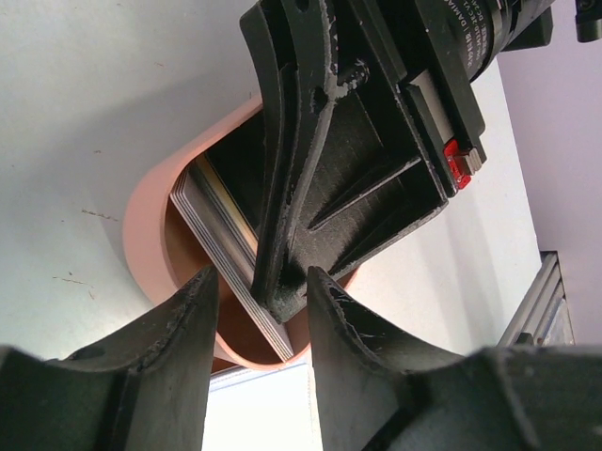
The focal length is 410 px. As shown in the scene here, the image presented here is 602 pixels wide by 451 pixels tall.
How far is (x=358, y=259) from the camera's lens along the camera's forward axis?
15.8 cm

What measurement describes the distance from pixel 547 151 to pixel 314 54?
613 millimetres

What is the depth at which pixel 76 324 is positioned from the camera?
15.1 cm

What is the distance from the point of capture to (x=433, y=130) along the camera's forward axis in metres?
0.15

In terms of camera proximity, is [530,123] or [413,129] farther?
[530,123]

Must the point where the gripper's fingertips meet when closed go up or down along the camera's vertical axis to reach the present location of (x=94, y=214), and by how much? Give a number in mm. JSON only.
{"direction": "up", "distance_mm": 23}

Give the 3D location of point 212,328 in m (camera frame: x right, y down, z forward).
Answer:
(-0.028, 0.032, 0.124)

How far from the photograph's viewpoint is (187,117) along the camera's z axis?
19.8cm

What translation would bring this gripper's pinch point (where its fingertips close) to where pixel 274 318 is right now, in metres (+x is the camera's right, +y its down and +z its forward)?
(0.005, 0.017, 0.004)

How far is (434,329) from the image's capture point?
1.189ft

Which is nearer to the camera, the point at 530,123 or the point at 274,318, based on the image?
the point at 274,318

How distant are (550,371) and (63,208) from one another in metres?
0.17

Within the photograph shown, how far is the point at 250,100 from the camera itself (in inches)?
8.35

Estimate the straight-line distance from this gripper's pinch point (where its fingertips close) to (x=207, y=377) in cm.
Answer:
4.4

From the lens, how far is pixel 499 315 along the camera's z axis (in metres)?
0.48

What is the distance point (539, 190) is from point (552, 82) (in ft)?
0.52

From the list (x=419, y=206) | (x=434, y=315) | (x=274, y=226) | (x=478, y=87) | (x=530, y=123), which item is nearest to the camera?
(x=274, y=226)

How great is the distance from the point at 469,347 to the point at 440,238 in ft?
0.38

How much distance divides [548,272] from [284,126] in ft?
2.04

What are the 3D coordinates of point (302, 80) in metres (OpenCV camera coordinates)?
(0.000, -0.050, 0.139)

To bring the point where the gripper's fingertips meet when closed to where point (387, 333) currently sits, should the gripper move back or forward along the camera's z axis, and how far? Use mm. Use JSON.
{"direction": "back", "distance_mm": 61}

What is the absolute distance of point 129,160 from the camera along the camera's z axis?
0.17m

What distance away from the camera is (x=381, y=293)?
1.011 ft

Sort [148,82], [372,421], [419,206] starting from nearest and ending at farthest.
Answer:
[372,421] → [419,206] → [148,82]

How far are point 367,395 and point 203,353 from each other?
6.2 cm

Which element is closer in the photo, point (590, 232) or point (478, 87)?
point (478, 87)

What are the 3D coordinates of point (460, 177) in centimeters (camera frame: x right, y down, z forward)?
(6.1, -1.9, 16.1)
